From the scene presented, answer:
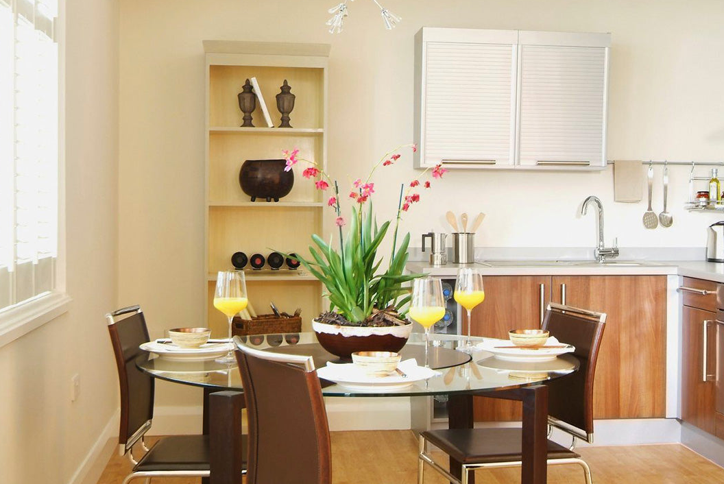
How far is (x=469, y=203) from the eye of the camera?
5.24 meters

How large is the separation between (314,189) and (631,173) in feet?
6.18

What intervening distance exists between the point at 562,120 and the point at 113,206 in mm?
2482

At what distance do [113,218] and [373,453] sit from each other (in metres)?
1.85

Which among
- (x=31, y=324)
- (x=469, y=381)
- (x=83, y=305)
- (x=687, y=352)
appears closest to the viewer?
(x=469, y=381)

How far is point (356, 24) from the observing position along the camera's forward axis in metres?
5.15

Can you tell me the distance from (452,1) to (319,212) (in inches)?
57.5

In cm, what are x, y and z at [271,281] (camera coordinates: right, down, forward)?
(-51, 22, 507)

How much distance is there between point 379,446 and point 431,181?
5.00 ft

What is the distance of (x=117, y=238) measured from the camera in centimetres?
505

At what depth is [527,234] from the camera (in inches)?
208

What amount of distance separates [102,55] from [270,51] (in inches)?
35.9

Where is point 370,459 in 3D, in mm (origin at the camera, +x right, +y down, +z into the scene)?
(45, 1076, 4490)

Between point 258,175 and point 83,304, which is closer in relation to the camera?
point 83,304

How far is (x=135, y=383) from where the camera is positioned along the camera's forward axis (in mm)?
2852

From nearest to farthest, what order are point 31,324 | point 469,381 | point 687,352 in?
1. point 469,381
2. point 31,324
3. point 687,352

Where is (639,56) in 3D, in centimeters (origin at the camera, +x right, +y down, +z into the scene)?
(167, -112, 529)

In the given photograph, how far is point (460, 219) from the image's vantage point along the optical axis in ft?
17.1

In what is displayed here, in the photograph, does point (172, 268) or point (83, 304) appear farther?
point (172, 268)

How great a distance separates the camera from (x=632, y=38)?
528cm

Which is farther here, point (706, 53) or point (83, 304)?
point (706, 53)

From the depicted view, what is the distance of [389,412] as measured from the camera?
515cm

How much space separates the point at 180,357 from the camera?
2693mm
